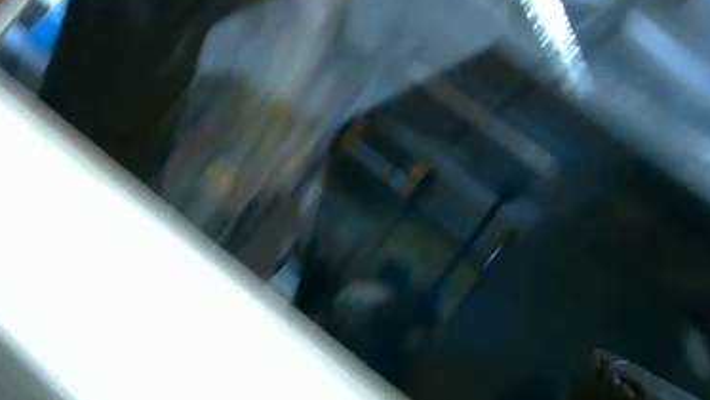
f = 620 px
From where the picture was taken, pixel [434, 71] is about 0.79 m away.
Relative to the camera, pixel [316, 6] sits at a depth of 0.79 m.
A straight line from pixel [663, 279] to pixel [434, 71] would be 0.36 m long.
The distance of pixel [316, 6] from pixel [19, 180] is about 0.43 m.
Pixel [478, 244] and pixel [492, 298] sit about 0.06 m from each other.
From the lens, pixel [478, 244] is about 0.78 m away.
